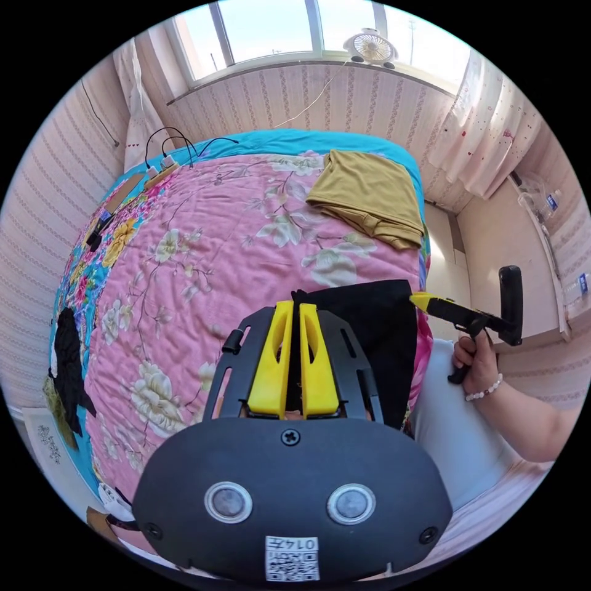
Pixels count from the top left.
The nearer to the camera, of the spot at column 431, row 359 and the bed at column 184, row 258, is the spot at column 431, row 359.
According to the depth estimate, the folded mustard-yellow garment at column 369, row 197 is 33.6 cm from the camera.
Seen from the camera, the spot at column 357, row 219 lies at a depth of 31.2 cm.
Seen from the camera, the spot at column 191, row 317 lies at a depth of 30.5 cm.
